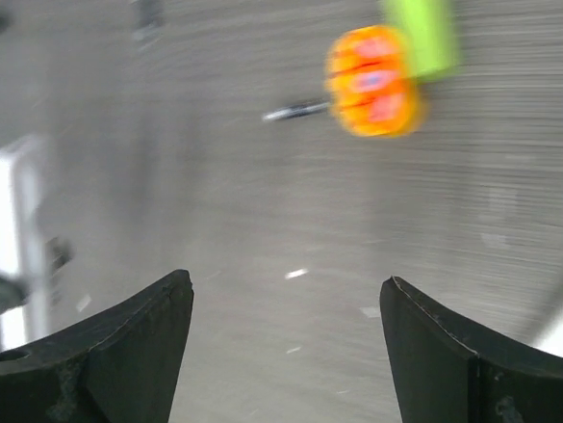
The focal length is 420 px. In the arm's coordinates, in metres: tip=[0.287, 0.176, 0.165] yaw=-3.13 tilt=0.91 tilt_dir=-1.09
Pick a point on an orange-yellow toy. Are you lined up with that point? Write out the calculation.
Orange-yellow toy: pixel (377, 110)
Where the gripper would land if lowered straight down: (403, 238)
Error right in the image ≈ -0.008 m
Error up in the image ≈ 0.079 m
Image right, in the arm's axes = (cos(yaw), sin(yaw)) = (cos(-3.13), sin(-3.13)) = (-1.000, -0.012)
Image up, in the arm's axes = (-sin(yaw), cos(yaw)) = (0.012, -1.000)
Move = error right · image right + error up · image up = -0.008 · (-1.000, -0.012) + 0.079 · (0.012, -1.000) = (0.009, -0.079) m
Goal = tip + move = (0.287, 0.176) + (0.009, -0.079) = (0.296, 0.097) m
Length of the move = √(0.009² + (-0.079)²) = 0.080 m
Lined up (within 0.02 m)? 0.080 ≥ 0.02, so no
